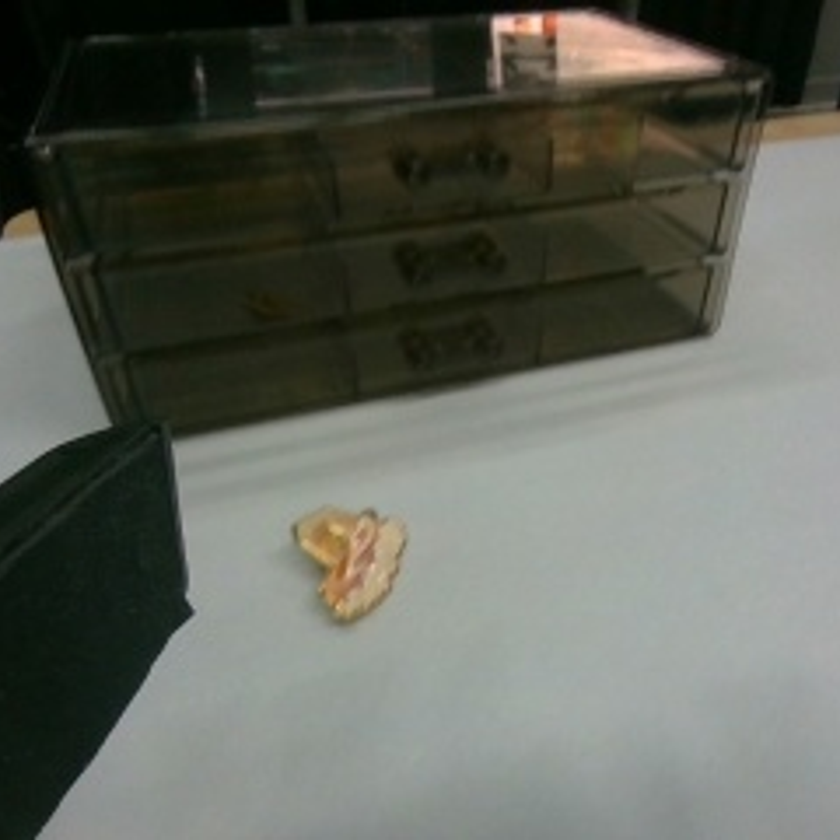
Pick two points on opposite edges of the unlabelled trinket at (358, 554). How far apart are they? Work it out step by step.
Actual size ≈ 2.5 cm
Opposite edges: (326, 569), (403, 534)
Size in the image = √((403 − 326)² + (569 − 534)²) = 85 px
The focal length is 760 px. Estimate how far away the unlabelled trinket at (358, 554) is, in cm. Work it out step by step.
Depth = focal length × actual size / size in the image = 760 × 2.5 / 85 = 22.4 cm
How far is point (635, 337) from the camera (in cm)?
30.8
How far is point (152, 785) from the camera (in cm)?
17.0
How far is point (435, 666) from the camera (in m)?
0.20
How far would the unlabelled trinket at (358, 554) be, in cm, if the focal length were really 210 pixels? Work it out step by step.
Depth = focal length × actual size / size in the image = 210 × 2.5 / 85 = 6.2 cm
